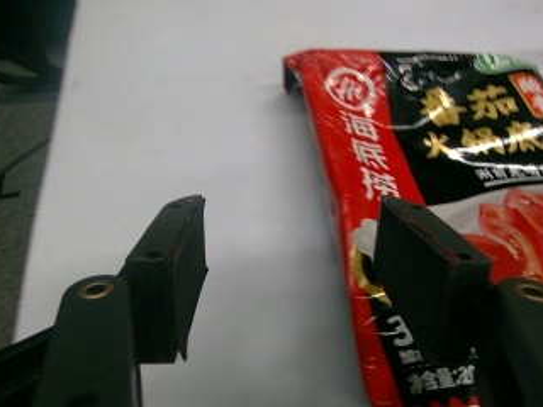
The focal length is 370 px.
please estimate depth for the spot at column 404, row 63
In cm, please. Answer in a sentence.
Seen from the camera, the spot at column 404, row 63 lies at a depth of 21.3 centimetres.
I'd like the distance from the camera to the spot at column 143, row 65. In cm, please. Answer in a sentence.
Measured from the camera, the spot at column 143, row 65 is 24.6 centimetres away.
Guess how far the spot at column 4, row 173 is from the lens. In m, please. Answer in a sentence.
In this image, the depth of the spot at column 4, row 173 is roughly 1.007 metres.
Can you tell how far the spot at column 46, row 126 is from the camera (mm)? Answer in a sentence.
The spot at column 46, row 126 sits 1126 millimetres from the camera.
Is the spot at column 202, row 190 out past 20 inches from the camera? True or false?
false
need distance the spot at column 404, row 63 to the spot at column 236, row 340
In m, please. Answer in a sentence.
Going straight from the spot at column 404, row 63 to the spot at column 236, row 340 covers 0.175 metres.
